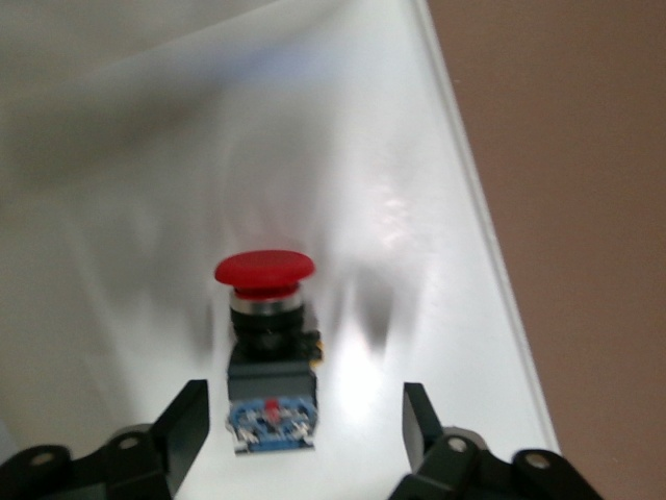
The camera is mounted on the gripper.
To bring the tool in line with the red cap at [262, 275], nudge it left.
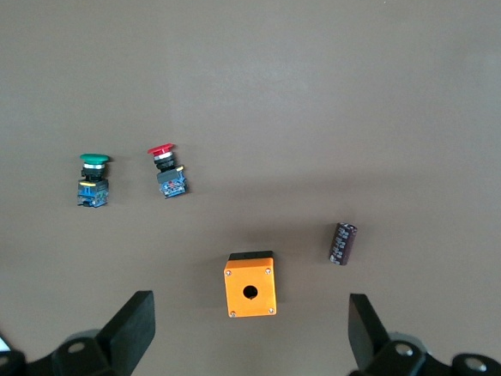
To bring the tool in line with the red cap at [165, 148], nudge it left.
